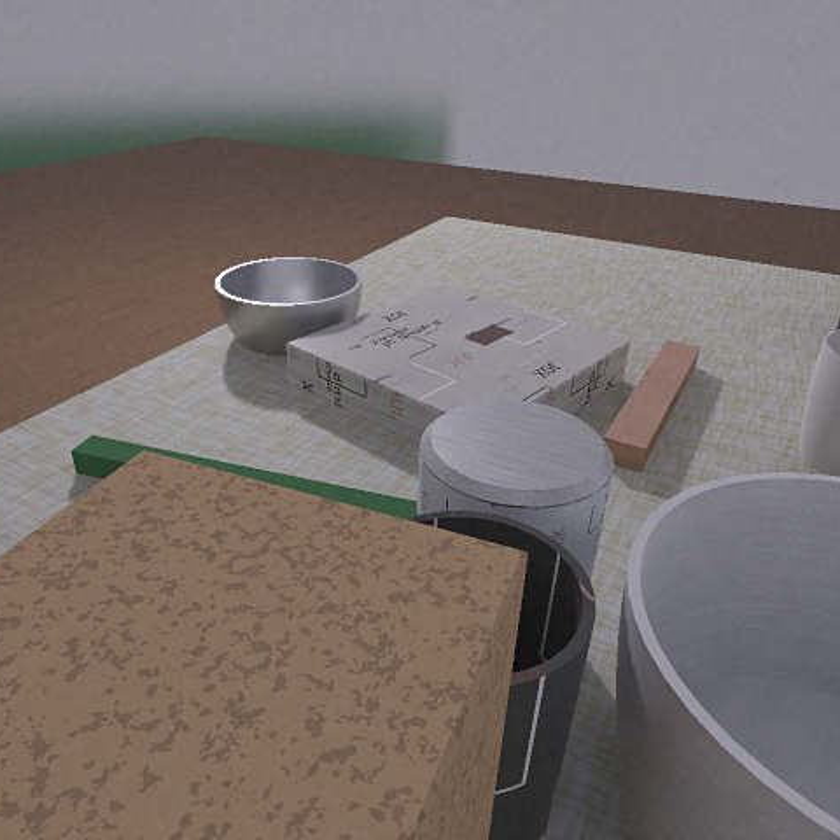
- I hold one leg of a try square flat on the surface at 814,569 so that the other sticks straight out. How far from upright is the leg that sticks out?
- 82 deg
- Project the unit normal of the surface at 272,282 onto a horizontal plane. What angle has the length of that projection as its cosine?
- 12 deg
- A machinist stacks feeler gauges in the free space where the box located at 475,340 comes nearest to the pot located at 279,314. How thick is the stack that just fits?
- 0.4 inches
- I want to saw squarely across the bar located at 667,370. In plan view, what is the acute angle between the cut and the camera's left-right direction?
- 28 deg
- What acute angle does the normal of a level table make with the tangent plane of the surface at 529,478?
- 90 deg
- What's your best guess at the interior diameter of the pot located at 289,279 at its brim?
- 4.7 inches
